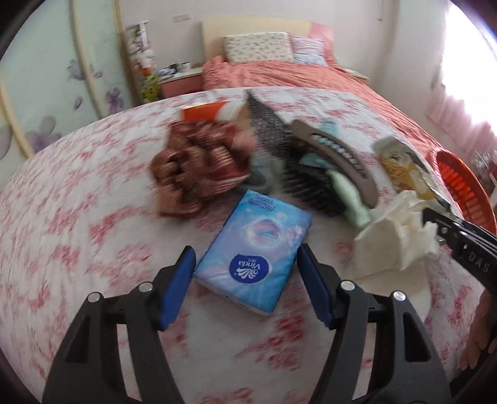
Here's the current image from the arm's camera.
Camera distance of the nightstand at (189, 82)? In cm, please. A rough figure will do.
145 cm.
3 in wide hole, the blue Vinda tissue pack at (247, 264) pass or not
Yes.
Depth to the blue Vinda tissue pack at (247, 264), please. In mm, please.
105 mm.
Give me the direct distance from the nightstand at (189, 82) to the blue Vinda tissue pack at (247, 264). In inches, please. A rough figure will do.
73 in.
